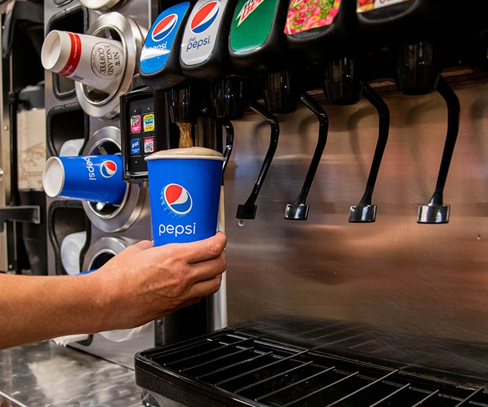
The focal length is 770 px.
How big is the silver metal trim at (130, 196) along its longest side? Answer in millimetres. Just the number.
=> 168
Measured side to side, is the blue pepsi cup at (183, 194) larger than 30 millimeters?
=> Yep
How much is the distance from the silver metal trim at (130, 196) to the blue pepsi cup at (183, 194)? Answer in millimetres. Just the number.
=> 382
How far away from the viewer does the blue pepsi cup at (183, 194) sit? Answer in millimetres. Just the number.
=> 835
